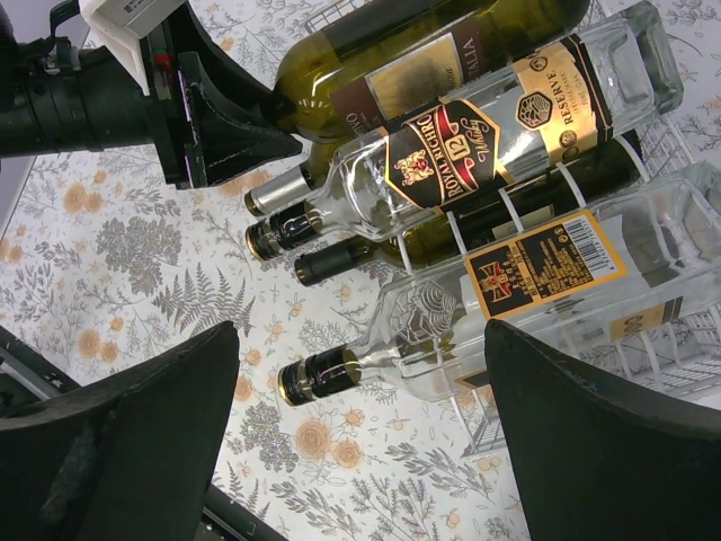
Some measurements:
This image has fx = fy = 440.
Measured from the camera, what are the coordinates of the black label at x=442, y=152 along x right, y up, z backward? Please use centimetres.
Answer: (4.6, 7.2, -26.0)
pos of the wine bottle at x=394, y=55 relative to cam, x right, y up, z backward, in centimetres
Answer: (1.9, 14.1, -28.1)
